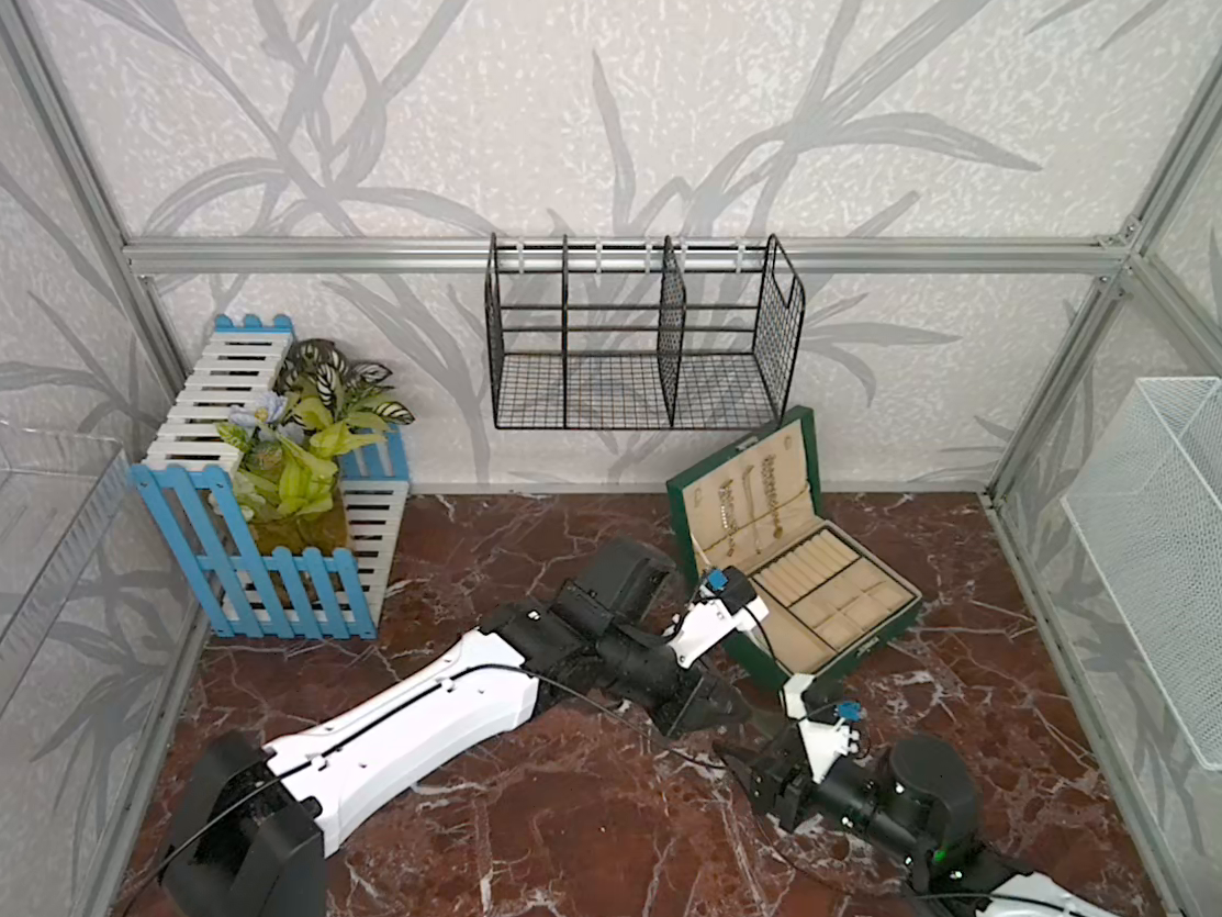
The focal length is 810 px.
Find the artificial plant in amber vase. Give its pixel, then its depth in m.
(292, 447), 0.904 m
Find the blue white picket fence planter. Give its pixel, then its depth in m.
(188, 485), 0.867 m
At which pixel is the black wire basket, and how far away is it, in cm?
(584, 335), 106.5 cm
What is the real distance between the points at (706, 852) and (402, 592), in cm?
52.5
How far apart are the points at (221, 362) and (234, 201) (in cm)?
19.7
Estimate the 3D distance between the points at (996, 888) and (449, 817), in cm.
55.0
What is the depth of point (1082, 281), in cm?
101.3
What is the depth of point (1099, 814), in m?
0.910
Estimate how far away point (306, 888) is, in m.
0.451
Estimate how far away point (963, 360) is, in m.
1.112
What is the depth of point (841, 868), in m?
0.870
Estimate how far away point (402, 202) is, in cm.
93.4
